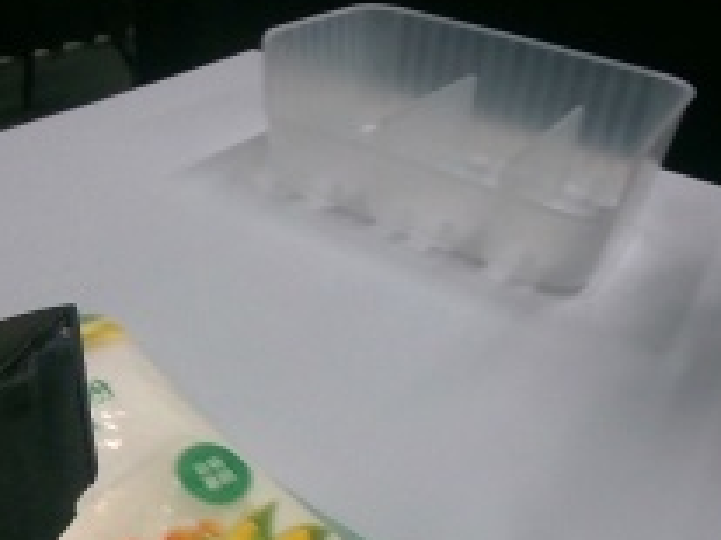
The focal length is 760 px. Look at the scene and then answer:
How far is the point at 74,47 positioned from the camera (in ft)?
8.532

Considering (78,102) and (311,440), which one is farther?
(78,102)

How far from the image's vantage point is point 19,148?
512mm

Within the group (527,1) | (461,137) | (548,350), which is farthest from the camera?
(527,1)

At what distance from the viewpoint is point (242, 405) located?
32.0 centimetres

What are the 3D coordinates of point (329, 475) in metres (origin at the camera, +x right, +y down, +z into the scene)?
(-0.012, 0.080, 0.289)

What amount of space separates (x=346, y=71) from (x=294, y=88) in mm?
59

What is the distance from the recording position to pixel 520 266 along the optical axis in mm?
416

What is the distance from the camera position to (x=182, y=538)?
226mm

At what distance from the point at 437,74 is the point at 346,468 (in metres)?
0.327

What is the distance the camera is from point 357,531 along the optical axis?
0.268 meters

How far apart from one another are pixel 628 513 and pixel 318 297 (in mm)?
183

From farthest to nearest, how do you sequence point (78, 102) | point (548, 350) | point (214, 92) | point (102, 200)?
point (78, 102), point (214, 92), point (102, 200), point (548, 350)

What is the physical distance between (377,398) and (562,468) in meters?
0.083

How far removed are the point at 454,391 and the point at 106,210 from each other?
0.238 m

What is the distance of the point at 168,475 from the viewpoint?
245 mm

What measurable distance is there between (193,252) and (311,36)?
6.73 inches

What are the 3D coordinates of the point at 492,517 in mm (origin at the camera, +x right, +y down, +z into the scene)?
(50, 93, 278)

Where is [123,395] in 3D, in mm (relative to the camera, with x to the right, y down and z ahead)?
(-85, 46, 274)

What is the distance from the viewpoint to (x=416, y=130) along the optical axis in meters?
0.472

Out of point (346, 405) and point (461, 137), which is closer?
point (346, 405)

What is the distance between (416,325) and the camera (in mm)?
378

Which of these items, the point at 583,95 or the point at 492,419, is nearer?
the point at 492,419
